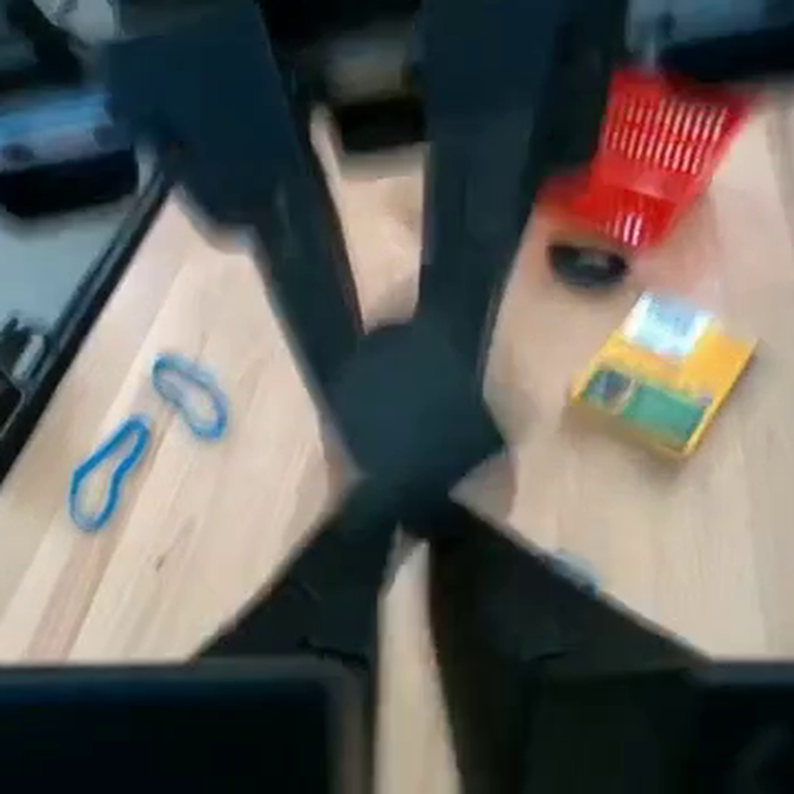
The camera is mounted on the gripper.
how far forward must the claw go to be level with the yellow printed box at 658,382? approximately 286 millimeters
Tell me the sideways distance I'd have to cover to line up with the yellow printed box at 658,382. right by 169 millimeters
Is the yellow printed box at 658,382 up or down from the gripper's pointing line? down
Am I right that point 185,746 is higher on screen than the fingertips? no
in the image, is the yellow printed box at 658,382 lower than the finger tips no
